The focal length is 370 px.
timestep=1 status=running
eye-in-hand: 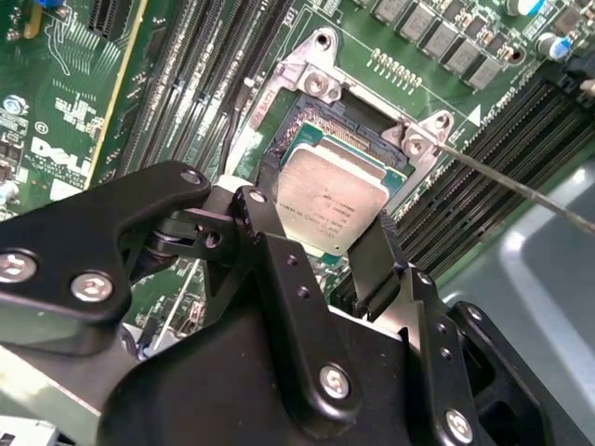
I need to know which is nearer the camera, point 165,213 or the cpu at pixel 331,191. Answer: Point 165,213
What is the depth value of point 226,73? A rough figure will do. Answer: About 136 mm
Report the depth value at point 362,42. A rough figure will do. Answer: About 130 mm
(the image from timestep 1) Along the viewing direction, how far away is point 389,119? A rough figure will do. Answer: About 144 mm
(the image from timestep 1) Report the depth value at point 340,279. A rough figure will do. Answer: About 193 mm
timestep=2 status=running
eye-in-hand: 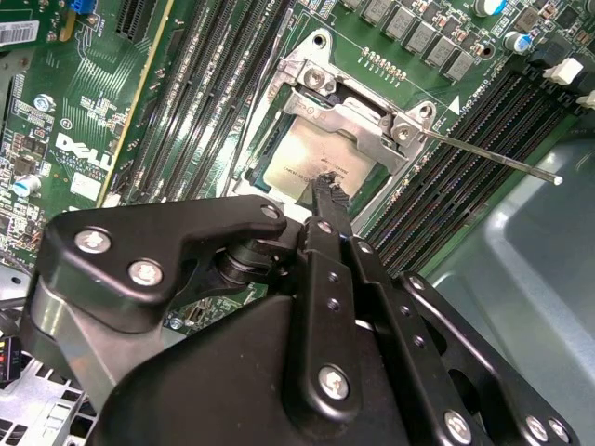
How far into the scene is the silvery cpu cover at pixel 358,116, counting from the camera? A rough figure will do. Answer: About 155 mm
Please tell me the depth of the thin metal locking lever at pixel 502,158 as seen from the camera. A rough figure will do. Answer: About 118 mm
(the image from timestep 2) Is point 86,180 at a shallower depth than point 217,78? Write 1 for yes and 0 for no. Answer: 0
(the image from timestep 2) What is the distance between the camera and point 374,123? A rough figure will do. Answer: About 161 mm
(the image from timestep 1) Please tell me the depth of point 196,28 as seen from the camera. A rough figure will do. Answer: About 127 mm
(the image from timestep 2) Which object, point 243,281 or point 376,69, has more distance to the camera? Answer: Point 376,69
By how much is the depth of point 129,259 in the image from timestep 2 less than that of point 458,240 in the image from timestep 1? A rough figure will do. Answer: 103 mm
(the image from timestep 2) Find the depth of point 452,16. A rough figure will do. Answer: About 144 mm
